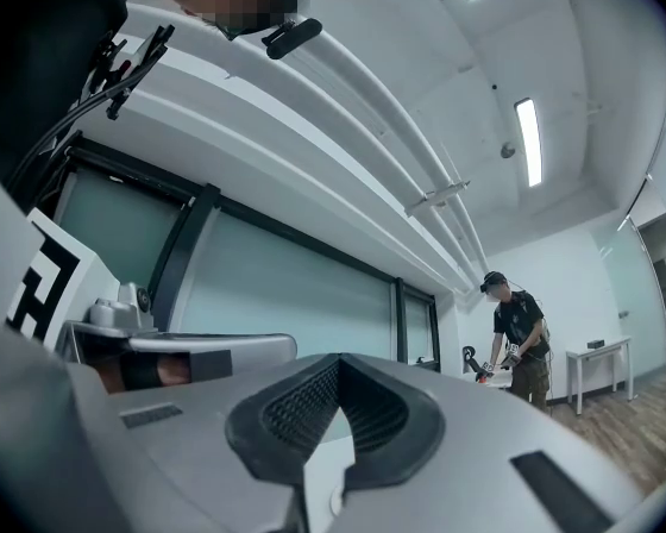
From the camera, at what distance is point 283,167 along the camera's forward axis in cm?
69.2

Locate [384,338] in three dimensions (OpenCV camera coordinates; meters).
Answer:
(0.394, 0.550, 1.289)

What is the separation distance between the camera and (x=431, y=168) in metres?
0.73

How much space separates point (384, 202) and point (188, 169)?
0.99 metres

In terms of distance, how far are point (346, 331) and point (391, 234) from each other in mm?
741

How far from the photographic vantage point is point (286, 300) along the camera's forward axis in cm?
87.2

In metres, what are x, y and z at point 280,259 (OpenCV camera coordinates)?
(-0.274, -0.034, 0.913)

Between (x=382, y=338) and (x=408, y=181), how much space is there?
1075 mm

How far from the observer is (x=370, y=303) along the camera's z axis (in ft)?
4.25

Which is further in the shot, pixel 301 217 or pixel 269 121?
pixel 301 217

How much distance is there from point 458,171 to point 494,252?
151.0cm

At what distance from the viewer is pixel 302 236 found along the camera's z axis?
986 mm

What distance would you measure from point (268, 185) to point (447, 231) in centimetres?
122.4

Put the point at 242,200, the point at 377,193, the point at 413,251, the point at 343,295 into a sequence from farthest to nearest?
1. the point at 413,251
2. the point at 343,295
3. the point at 377,193
4. the point at 242,200

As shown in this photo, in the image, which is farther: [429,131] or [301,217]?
[429,131]

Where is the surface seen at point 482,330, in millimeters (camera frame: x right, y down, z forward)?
(2274, 972, 2185)

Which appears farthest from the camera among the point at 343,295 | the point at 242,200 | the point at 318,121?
the point at 343,295

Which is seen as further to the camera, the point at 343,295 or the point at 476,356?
the point at 476,356

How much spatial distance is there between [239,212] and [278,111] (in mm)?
478

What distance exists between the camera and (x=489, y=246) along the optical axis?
7.993 ft

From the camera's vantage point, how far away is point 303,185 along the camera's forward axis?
72.7cm

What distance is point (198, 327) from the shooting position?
583mm

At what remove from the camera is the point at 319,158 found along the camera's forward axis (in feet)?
2.47
